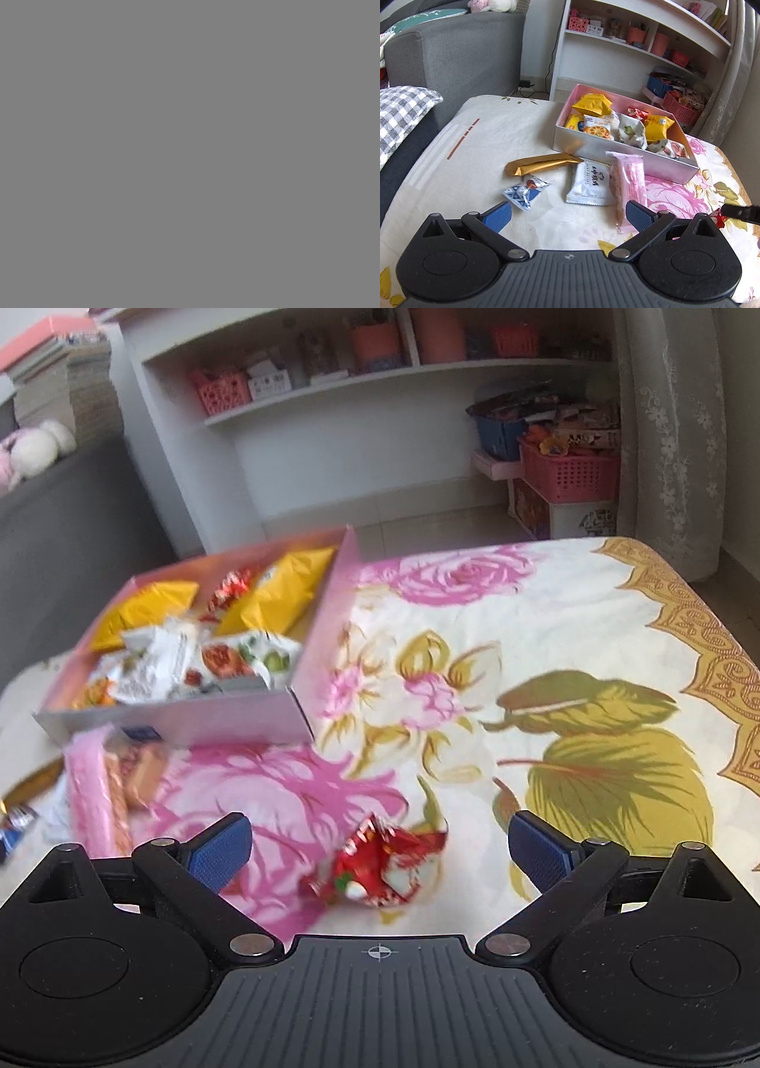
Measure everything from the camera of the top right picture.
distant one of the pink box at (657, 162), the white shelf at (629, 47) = white shelf
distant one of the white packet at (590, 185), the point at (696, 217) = white packet at (590, 185)
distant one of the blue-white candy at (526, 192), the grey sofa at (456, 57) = grey sofa
